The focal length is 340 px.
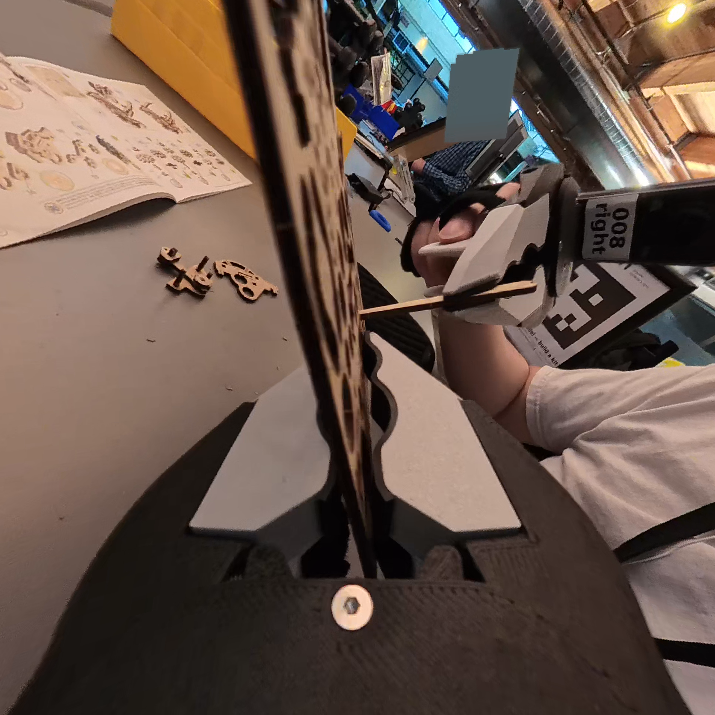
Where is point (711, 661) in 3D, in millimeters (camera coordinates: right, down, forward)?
(208, 179, 194)

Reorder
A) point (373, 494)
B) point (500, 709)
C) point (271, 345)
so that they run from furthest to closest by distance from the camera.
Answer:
1. point (271, 345)
2. point (373, 494)
3. point (500, 709)

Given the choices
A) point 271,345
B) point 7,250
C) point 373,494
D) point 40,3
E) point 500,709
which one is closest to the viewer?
point 500,709

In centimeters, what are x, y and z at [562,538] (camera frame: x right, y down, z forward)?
(3.7, 3.3, 6.1)

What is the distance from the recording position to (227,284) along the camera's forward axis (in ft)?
0.899

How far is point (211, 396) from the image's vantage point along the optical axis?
19.9 cm

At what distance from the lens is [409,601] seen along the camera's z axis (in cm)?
5.0

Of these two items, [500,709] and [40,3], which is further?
[40,3]

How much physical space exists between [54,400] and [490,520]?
0.174 metres

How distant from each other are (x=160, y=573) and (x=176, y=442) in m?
0.125

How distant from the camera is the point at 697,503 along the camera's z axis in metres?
0.254

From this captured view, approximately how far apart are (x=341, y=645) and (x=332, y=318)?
0.163ft

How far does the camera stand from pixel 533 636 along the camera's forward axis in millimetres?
46

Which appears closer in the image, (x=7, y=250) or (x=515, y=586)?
(x=515, y=586)

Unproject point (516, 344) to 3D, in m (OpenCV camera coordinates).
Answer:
(0.373, -0.030, 0.801)

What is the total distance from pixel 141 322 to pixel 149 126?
0.841ft

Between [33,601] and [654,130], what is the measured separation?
6.881 m

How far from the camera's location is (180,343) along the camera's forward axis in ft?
0.683

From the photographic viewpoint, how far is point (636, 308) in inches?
24.85

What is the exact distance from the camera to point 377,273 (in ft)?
1.783

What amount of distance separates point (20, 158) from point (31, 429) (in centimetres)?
16.9

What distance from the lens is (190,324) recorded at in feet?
0.731
